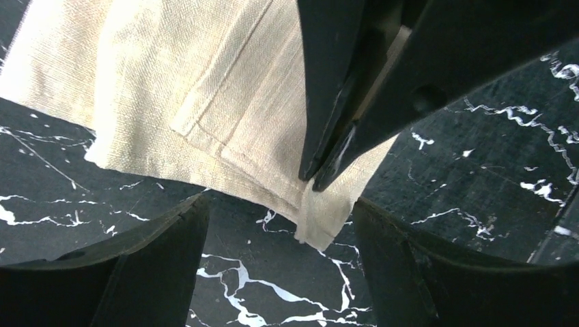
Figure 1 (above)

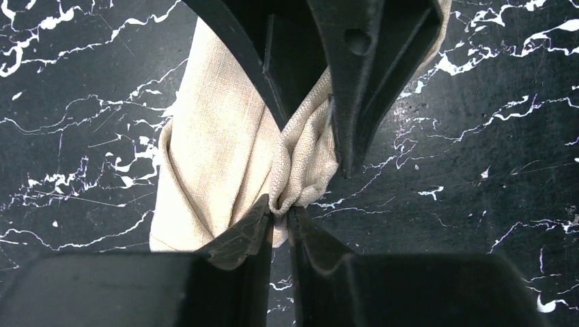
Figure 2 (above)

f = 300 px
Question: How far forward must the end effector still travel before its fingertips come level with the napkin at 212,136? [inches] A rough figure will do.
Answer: 2

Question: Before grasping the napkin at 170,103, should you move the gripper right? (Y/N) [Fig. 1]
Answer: N.

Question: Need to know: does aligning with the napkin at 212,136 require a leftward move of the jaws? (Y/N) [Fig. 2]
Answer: Y.

